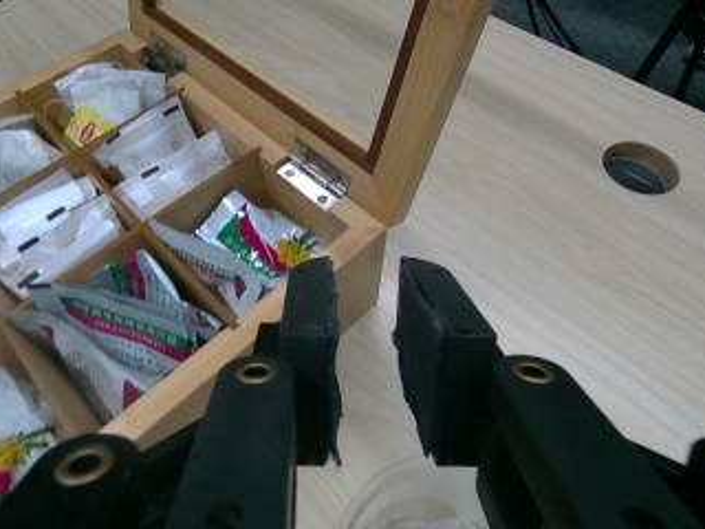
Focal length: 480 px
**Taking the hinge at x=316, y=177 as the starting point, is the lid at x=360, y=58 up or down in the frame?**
Up.

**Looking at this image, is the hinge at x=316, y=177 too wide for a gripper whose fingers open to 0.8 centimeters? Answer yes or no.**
Yes.

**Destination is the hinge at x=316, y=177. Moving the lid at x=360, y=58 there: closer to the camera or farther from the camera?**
Closer.

